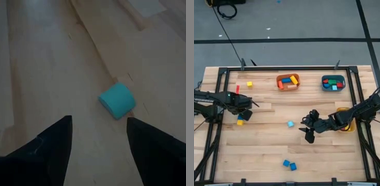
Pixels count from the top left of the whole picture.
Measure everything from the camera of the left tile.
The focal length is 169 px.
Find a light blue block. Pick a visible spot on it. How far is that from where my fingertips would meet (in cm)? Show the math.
Where the fingertips would meet: at (102, 123), depth ≈ 10.9 cm
Light blue block: at (117, 101), depth ≈ 18.6 cm
Forward = object depth − fingertip depth = 18.6 − 10.9 = 7.7 cm
Right of the fingertips ≈ 2.5 cm
Down from the fingertips ≈ -1.1 cm
Total distance = √(forward² + right² + down²) = √(7.7² + 2.5² + (-1.1)²) = 8.2 cm
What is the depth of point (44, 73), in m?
0.251
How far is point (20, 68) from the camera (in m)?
0.268
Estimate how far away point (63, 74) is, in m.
0.243
